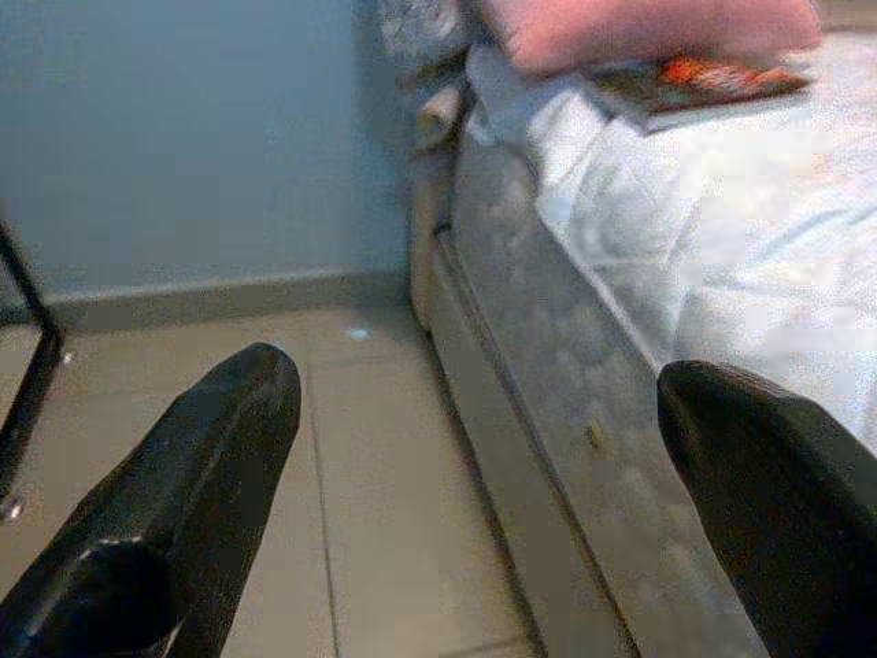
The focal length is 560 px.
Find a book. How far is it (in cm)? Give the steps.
Pixel: (674, 92)
Edges: (598, 102), (807, 78)
Apparent size = √((807 - 598)² + (102 - 78)²) = 210 px
True size ≈ 20.7 cm
Distance = focal length · true size / apparent size = 560 · 20.7 / 210 = 55.2 cm
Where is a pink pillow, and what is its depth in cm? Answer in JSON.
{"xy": [550, 34], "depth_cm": 55.6}
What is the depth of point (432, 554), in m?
0.79
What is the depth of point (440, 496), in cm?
85.1
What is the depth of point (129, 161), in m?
0.91
